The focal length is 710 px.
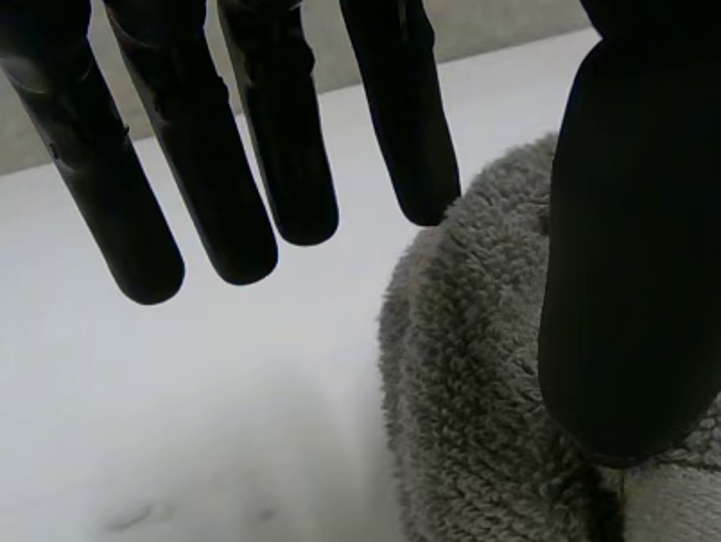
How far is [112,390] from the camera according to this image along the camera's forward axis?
0.402 m

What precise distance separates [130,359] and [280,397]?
4.30 inches

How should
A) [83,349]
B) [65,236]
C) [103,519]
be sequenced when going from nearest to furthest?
[103,519] < [83,349] < [65,236]

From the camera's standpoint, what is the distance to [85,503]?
33.0cm

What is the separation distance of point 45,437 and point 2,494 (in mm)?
39

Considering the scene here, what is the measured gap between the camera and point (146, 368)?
41.4 centimetres

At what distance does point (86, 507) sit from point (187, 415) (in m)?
0.069

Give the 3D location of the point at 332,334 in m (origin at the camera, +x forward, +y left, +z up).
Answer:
(0.417, 0.016, -0.038)

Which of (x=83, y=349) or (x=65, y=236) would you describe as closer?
(x=83, y=349)

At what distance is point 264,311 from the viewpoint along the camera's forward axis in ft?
1.473

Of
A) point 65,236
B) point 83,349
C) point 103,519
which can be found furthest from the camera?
point 65,236

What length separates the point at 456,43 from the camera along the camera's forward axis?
82.3 centimetres

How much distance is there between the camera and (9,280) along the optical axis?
0.527 m

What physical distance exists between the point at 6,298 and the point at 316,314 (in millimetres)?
234

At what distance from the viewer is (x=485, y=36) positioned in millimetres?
828

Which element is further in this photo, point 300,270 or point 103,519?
point 300,270

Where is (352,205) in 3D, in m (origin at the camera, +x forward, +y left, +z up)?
(0.552, 0.006, 0.049)

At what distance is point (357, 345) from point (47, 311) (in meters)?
0.225

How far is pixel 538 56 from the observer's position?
2.599ft

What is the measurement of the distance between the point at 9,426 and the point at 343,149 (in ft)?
1.229

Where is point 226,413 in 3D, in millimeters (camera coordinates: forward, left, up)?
(371, 71, -76)

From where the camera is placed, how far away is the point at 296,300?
45.3 cm
